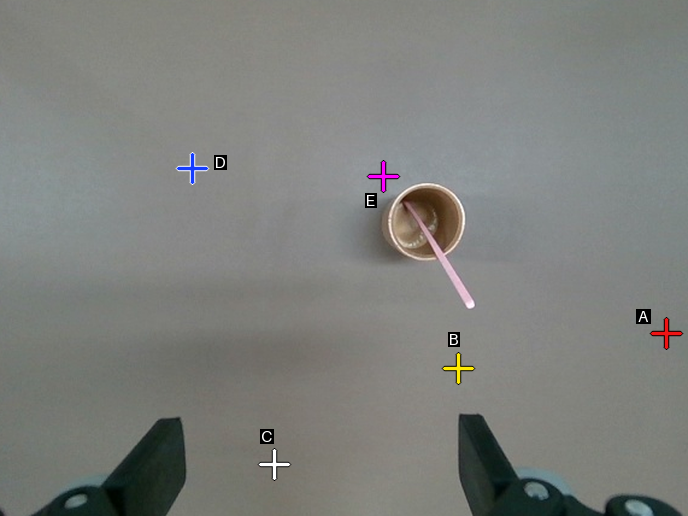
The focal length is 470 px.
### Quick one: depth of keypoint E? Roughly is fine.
Close to 61 centimeters.

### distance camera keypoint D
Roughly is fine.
Its depth is about 61 centimeters.

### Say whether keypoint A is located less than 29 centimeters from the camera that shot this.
No.

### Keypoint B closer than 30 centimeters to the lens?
No.

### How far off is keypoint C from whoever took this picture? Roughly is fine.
I'd estimate 65 centimeters.

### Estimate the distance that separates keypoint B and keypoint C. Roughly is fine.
It comes to 29 centimeters.

